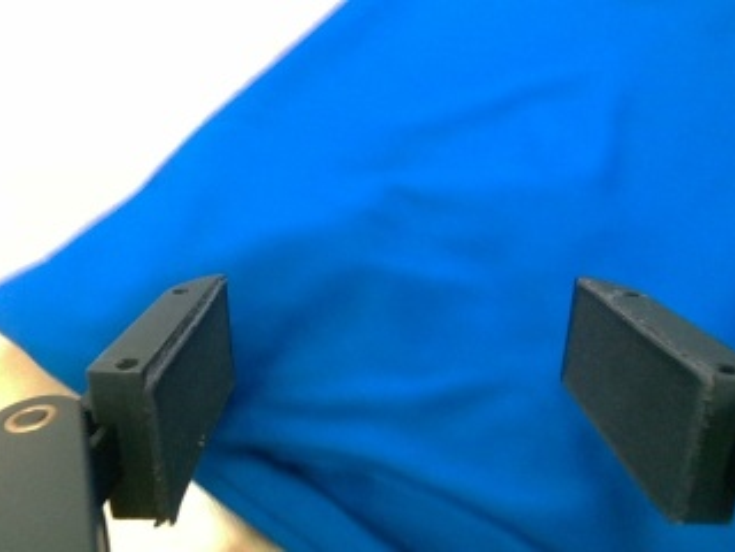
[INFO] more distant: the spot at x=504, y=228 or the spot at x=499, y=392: the spot at x=504, y=228
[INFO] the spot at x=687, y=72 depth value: 17.5 centimetres
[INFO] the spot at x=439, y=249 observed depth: 13.6 centimetres
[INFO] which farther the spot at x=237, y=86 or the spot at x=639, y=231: the spot at x=237, y=86
